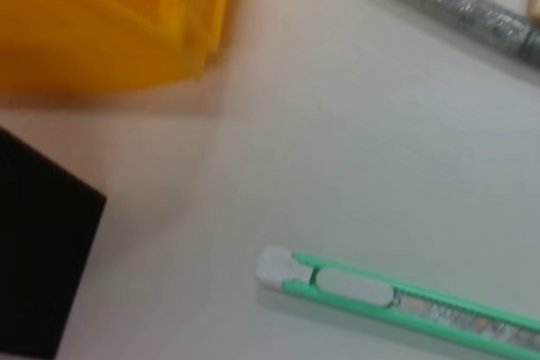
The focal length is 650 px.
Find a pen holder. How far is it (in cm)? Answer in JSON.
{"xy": [38, 249], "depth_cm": 23.7}
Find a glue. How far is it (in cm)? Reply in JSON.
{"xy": [490, 19], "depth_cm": 25.7}
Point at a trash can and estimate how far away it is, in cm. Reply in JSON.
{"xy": [107, 14], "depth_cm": 21.5}
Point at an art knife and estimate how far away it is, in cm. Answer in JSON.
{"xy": [437, 317], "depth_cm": 22.8}
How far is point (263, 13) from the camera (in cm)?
29.3
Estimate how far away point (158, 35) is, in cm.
22.1
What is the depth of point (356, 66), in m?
0.275
